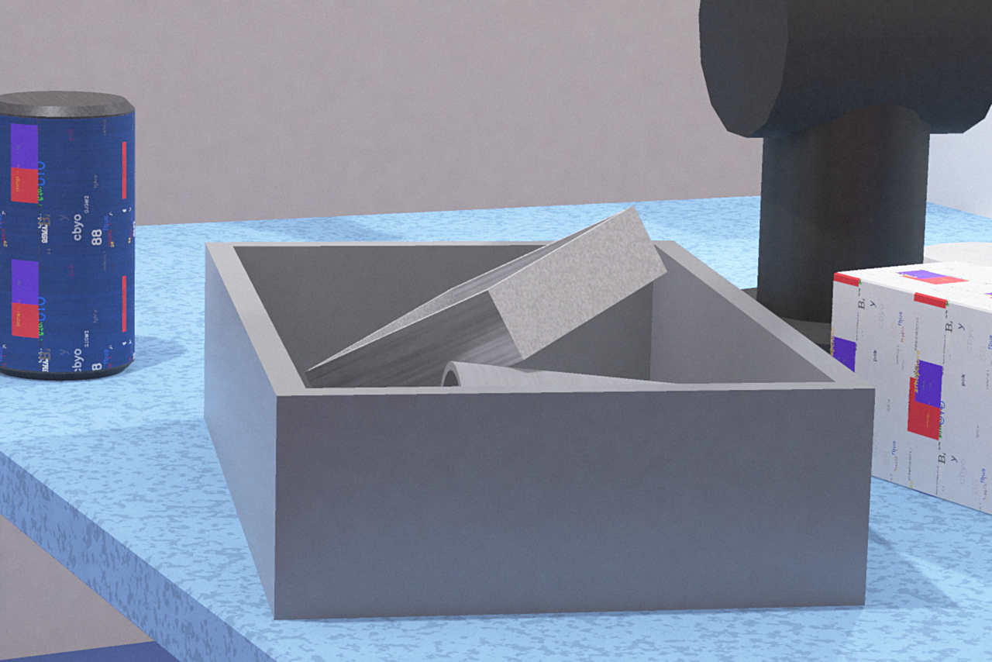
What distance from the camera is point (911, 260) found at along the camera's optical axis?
1355 mm

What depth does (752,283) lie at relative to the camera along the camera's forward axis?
1.64m

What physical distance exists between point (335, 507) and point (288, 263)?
0.956 ft

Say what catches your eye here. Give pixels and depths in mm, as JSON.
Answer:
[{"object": "can", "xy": [67, 235], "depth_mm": 1342}]

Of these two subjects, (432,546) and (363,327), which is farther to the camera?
(363,327)

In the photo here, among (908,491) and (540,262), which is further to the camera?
(908,491)

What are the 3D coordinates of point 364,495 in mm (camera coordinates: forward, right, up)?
(999, -43, -54)

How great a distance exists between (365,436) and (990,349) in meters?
0.28

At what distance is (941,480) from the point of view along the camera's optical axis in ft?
3.88

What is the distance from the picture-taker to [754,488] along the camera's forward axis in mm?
1021

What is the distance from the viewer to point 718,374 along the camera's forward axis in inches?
46.93

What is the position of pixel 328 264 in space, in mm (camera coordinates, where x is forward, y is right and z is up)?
(1278, -70, 28)

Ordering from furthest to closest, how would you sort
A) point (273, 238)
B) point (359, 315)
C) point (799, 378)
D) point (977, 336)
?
point (273, 238), point (359, 315), point (977, 336), point (799, 378)

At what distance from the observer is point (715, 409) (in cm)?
101.4

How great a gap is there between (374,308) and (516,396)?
0.953ft

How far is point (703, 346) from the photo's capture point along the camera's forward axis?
121.5 cm

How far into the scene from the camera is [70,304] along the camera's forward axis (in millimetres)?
1348

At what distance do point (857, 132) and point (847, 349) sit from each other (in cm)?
14.4
